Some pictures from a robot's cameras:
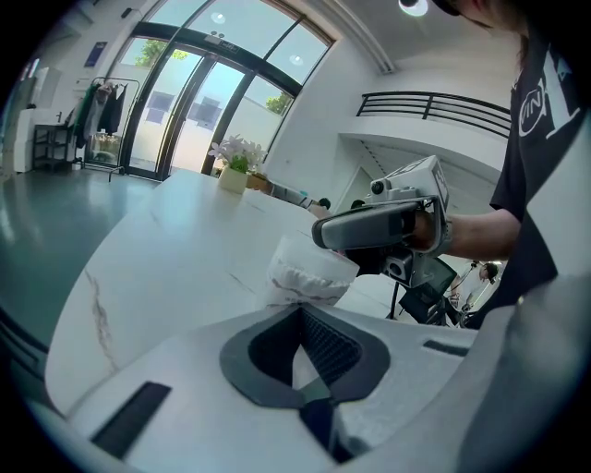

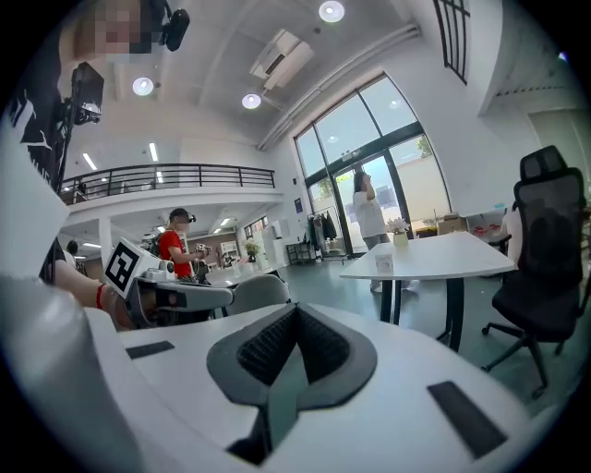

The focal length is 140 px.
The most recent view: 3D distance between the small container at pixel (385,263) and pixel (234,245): 5.91 m
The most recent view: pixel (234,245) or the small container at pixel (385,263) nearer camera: The small container at pixel (385,263)
